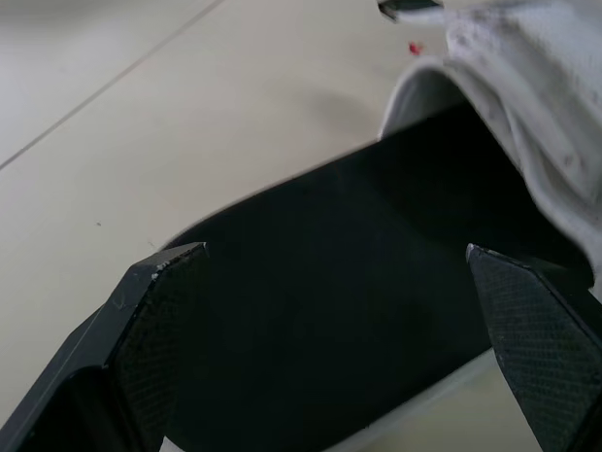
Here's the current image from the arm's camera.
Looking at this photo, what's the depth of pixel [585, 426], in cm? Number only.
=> 6.0
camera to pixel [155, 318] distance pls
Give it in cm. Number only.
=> 6.9
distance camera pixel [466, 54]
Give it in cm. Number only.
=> 12.9
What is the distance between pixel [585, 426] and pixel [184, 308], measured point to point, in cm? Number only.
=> 7.5
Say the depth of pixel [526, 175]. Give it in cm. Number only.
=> 11.9
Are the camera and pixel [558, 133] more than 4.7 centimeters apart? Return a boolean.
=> True
